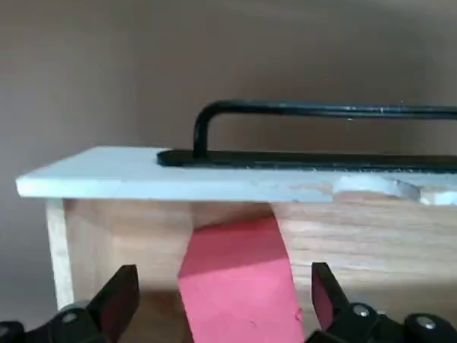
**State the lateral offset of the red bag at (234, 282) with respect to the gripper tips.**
Right 0.004 m

